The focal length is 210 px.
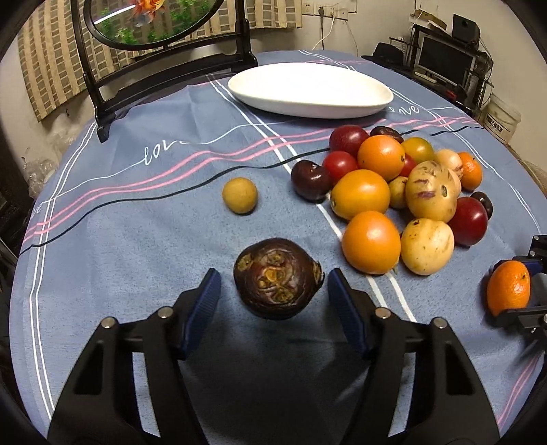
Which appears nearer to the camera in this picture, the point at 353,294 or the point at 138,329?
the point at 138,329

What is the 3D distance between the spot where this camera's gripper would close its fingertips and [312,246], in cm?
3.1

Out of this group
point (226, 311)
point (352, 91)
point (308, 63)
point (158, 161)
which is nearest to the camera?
point (226, 311)

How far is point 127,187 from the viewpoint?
175 millimetres

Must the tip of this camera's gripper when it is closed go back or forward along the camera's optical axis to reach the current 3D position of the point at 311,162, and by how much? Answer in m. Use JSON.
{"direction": "forward", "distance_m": 0.022}

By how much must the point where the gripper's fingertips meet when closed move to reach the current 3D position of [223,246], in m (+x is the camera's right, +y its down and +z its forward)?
(-0.033, -0.015, 0.006)

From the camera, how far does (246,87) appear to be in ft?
0.959

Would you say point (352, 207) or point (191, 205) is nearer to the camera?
point (352, 207)

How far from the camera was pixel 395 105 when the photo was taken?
27.9cm

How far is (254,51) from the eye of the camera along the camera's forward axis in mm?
852

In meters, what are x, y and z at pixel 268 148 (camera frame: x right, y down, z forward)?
(-0.005, -0.066, 0.197)

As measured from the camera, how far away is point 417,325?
2.53 inches

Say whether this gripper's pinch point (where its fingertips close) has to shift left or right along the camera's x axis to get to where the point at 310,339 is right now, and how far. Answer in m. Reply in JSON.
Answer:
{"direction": "right", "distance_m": 0.020}

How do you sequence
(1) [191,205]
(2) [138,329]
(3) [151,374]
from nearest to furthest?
(3) [151,374], (2) [138,329], (1) [191,205]

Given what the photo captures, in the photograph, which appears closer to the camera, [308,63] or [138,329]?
[138,329]

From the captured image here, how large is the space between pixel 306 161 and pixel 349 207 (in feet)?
0.161

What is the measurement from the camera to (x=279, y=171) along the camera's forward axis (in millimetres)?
184

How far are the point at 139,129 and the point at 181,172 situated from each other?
16.3 centimetres

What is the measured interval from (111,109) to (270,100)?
0.358 meters

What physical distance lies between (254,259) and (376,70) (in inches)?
22.72

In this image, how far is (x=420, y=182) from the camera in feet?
0.366

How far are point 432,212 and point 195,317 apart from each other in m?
0.146

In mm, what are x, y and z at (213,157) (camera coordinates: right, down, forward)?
(-57, -57, 190)

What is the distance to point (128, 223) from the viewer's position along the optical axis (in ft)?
0.475

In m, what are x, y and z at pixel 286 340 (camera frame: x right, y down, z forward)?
(0.007, 0.066, 0.098)

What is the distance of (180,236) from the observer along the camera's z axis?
0.459ft

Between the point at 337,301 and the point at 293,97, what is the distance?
28.9cm
